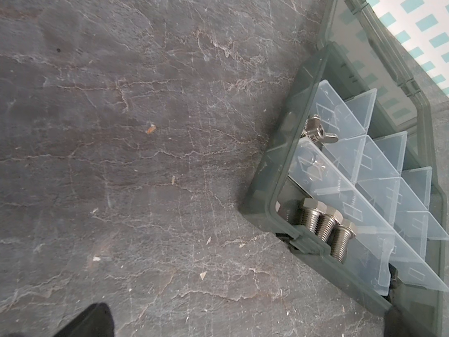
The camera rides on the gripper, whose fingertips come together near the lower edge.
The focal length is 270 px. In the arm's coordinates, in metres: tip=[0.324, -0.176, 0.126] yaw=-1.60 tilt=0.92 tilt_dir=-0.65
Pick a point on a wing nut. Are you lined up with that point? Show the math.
Wing nut: at (316, 128)
Spot straight below the gripper: (136, 281)
Gap right in the image ≈ 0.160 m
Gap up in the image ≈ 0.127 m
Image right, in the arm's axes = (cos(yaw), sin(yaw)) = (cos(-1.60), sin(-1.60)) = (-0.029, -1.000)
Image up, in the arm's axes = (-sin(yaw), cos(yaw)) = (1.000, -0.029)
Move = gap right * image right + gap up * image up = 0.160 * (-0.029, -1.000) + 0.127 * (1.000, -0.029) = (0.122, -0.164) m
Target = tip + move = (0.324, -0.176) + (0.122, -0.164) = (0.446, -0.340) m
Distance to move = sqrt(0.122^2 + (-0.164)^2) = 0.204 m
Lined up (within 0.02 m)? 0.204 >= 0.02, so no
